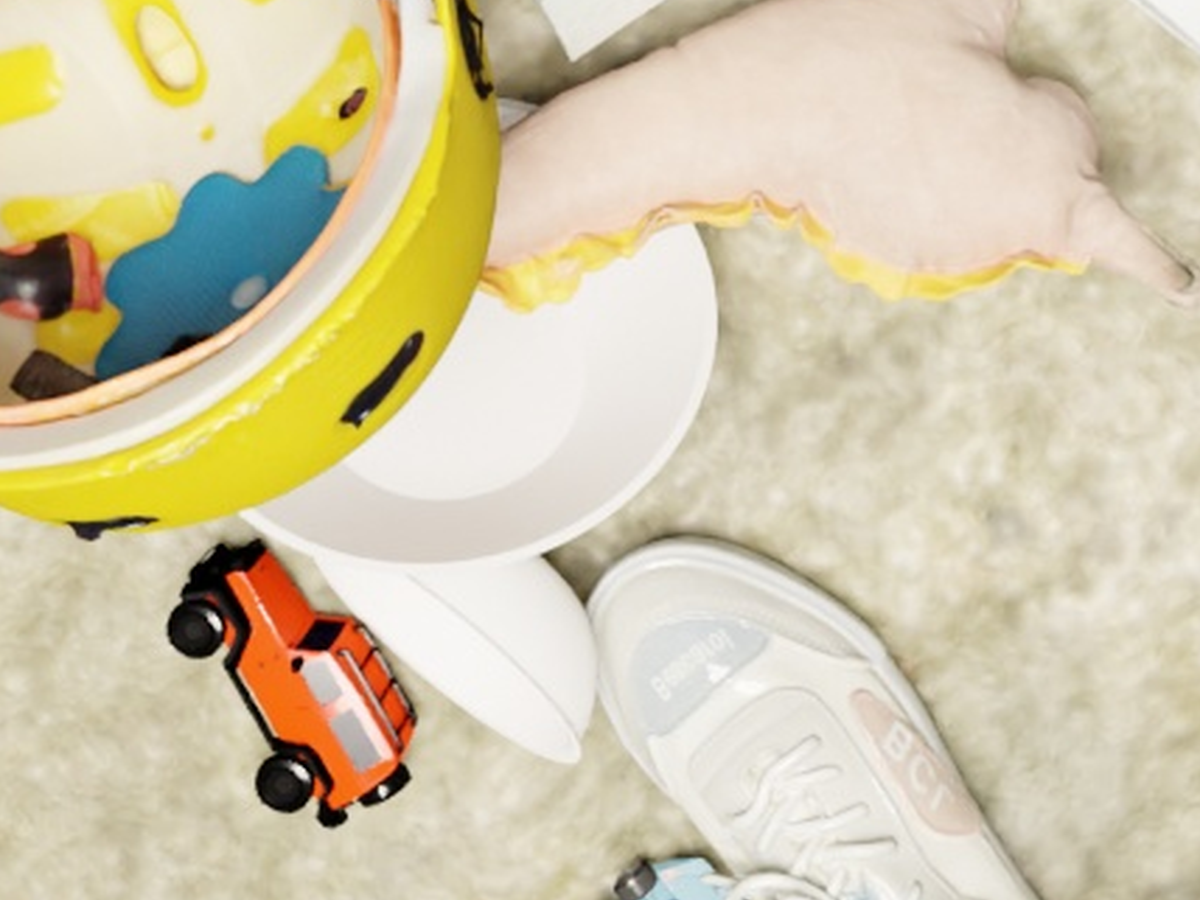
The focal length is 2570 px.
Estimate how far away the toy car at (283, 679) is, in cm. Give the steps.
Edges: (217, 546), (367, 804)
Physical size: about 9.9 cm
Size in pixels = sqrt((367 - 217)^2 + (804 - 546)^2) = 298 px
Distance from the camera = focal length * physical size / size in pixels = 2570 * 9.9 / 298 = 85.4 cm
